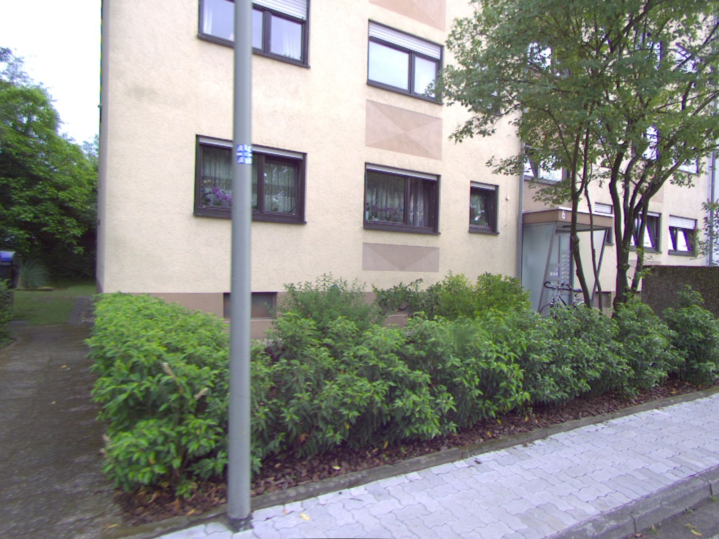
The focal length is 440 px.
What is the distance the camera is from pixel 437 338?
10.8 ft

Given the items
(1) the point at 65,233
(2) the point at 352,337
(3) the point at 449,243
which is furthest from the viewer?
(1) the point at 65,233

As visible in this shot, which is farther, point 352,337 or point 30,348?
point 30,348

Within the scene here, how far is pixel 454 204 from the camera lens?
1003cm

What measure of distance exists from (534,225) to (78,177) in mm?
22837

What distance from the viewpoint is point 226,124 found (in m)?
2.28

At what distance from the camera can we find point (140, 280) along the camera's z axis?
662 cm

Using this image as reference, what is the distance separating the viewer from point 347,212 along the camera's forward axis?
8551mm

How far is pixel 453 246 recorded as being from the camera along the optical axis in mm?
10007

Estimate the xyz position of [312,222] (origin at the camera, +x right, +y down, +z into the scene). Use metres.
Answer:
(-0.87, -0.83, 8.17)

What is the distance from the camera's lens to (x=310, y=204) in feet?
26.6

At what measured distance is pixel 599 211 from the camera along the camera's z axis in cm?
1347

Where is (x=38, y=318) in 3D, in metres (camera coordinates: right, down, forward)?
(-6.82, 1.00, 9.17)

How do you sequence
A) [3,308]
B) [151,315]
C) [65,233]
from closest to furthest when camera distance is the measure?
[151,315]
[3,308]
[65,233]

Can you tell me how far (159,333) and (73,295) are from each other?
1520 centimetres

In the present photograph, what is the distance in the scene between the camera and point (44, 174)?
22.8 m

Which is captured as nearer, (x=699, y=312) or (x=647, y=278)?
(x=699, y=312)

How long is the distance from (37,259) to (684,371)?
26683mm

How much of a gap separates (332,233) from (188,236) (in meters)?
2.61

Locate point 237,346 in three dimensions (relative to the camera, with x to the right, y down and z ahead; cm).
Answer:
(-189, 115, 678)

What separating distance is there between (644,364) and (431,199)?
18.4ft

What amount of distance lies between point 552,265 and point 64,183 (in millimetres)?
23963

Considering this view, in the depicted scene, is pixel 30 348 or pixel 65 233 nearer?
pixel 30 348
